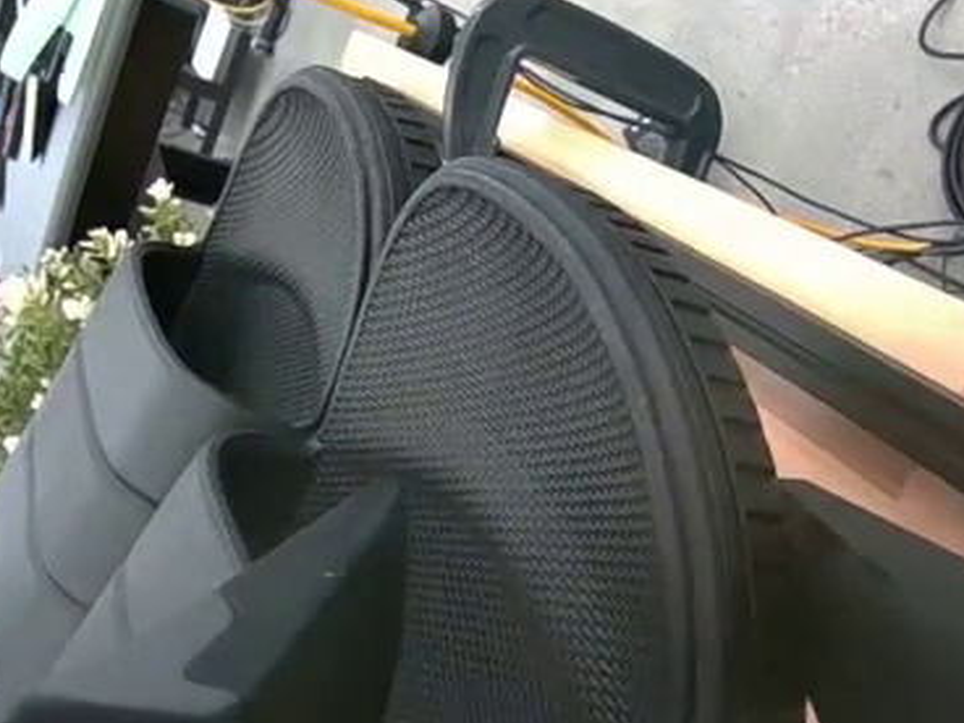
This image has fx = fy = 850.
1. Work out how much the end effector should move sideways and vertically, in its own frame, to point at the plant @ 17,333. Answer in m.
left: 0.198 m, then down: 0.045 m
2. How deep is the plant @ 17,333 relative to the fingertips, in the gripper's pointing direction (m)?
about 0.203 m
